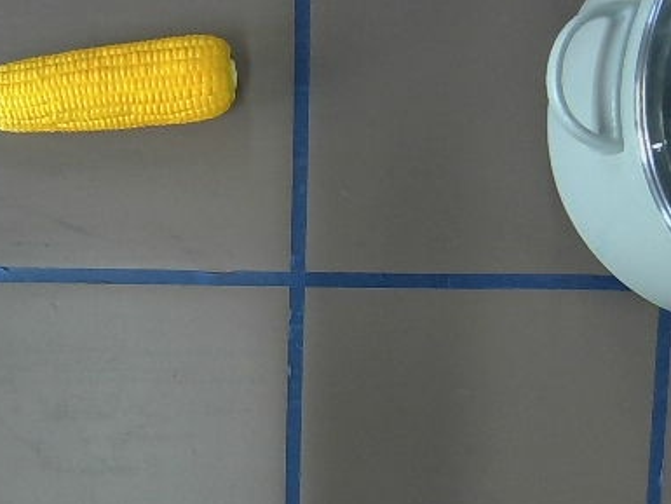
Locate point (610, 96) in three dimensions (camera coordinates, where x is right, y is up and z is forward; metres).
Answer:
(0.137, 0.077, 0.422)

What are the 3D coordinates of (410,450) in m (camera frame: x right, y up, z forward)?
(0.049, -0.130, 0.529)

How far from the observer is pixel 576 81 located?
446 mm

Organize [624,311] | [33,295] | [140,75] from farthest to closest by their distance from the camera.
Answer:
[624,311]
[33,295]
[140,75]

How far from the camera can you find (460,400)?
0.531m

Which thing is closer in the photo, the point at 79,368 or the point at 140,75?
the point at 140,75

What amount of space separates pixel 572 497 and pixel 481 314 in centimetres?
13.6

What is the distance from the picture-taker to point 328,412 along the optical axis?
0.524 m

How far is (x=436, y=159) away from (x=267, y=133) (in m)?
0.108

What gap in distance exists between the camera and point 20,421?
506 mm

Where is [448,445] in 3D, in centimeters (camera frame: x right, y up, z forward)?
(7.4, -12.7, 53.1)

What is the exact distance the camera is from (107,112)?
0.465 metres

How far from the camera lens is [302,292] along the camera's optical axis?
0.519 meters

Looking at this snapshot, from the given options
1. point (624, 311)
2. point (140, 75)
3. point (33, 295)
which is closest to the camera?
point (140, 75)

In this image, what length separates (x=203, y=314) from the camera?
514 millimetres

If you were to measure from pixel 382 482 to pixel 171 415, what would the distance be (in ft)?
0.476

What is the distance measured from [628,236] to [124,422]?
1.061ft

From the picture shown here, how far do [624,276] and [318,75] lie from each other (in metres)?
0.222

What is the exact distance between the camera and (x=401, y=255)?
524 mm

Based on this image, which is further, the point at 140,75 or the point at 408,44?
the point at 408,44

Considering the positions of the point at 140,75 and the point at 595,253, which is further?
the point at 595,253

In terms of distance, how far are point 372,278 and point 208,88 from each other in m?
0.158

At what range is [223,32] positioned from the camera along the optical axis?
0.509m
